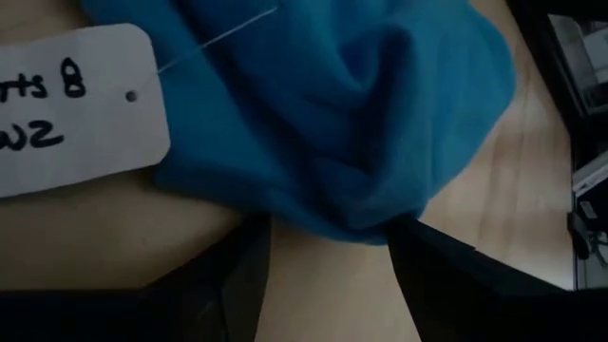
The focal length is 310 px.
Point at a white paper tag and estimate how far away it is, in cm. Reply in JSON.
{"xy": [66, 104], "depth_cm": 7.5}
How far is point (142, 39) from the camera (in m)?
0.080
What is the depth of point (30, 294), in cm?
3.5
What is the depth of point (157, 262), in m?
0.088
